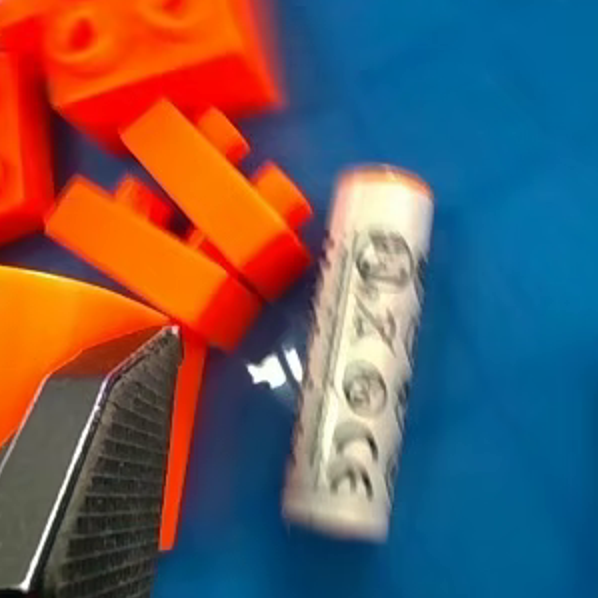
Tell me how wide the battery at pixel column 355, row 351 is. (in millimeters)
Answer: 14 mm
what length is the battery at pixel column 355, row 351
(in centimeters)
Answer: 5.0 cm
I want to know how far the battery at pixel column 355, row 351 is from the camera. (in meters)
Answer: 0.103 m
